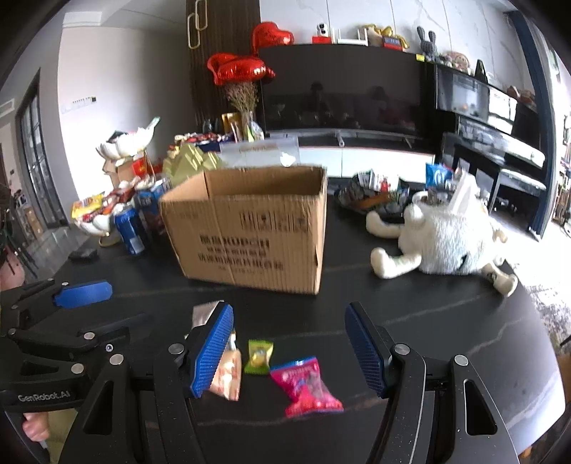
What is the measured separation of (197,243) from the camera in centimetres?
30.1

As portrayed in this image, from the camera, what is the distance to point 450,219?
29.1 cm

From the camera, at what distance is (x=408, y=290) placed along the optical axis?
309mm

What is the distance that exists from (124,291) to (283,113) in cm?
155.7

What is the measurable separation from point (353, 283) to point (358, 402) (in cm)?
18.4

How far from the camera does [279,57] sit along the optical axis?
113.6 cm

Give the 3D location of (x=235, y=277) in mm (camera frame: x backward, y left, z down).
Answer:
(-328, 82, 49)

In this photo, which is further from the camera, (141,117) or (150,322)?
(141,117)

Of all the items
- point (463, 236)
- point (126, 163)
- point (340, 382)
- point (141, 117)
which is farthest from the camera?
point (141, 117)

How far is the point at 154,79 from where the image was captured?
196.4cm

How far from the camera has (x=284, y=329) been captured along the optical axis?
0.277 metres

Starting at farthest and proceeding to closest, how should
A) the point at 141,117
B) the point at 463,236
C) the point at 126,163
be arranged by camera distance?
the point at 141,117 → the point at 126,163 → the point at 463,236

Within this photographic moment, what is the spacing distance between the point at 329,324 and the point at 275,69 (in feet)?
5.458

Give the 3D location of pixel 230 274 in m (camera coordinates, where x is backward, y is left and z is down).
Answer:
(-0.325, 0.089, 0.044)

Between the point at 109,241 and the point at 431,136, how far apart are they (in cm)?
188.3

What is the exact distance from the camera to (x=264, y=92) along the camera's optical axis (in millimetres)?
1333

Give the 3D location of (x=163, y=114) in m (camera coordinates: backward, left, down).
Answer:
(-2.378, 1.818, -1.895)

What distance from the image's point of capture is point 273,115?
1.441 metres

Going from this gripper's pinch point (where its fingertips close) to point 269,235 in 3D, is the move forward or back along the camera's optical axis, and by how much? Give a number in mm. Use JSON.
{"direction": "forward", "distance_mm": 138}

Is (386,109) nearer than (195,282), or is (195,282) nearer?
(195,282)

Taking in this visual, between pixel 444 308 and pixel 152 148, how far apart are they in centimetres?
325.9

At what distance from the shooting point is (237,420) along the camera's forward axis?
0.178 meters

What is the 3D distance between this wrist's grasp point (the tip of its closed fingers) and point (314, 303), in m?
0.190

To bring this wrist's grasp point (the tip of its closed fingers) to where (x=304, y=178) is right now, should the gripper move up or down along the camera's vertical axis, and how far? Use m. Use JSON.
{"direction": "up", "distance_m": 0.151}

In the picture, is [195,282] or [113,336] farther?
[195,282]

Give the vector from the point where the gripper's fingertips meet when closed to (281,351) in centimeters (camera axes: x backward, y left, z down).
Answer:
(-12.2, 1.0, 9.4)

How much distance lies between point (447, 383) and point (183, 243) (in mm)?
340
